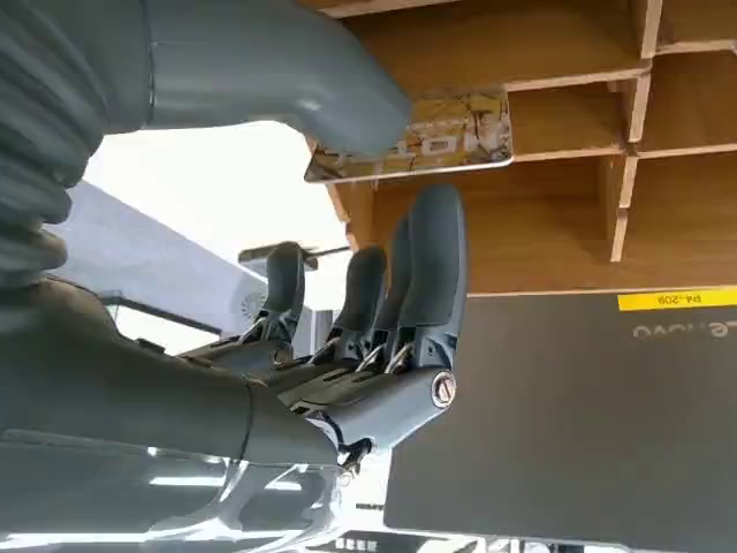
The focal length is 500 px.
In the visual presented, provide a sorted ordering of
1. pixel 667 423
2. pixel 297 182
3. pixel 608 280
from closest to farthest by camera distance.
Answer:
pixel 608 280
pixel 667 423
pixel 297 182

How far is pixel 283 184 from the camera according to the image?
415 mm

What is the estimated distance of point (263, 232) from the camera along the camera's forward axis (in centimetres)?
50.4

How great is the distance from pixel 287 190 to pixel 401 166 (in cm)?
30.4

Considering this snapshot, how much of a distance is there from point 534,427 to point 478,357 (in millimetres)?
61

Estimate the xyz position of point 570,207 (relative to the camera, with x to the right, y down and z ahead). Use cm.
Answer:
(8.5, -2.9, 20.4)

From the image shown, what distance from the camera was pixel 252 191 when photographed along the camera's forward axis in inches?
16.85

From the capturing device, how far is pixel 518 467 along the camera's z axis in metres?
0.279

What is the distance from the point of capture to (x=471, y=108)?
14.0cm

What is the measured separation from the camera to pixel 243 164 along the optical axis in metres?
0.386

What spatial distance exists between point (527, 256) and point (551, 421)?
13.5cm

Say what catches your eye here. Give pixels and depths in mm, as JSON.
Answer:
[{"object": "printed card", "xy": [448, 136], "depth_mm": 136}]

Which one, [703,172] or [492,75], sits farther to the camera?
[703,172]

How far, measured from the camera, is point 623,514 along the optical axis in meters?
0.244

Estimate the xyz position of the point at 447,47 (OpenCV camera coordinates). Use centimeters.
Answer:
(2.4, -7.0, 15.2)

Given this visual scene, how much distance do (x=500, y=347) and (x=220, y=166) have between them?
24.9 cm

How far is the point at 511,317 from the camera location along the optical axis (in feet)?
1.116

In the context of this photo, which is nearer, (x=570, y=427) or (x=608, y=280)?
(x=608, y=280)
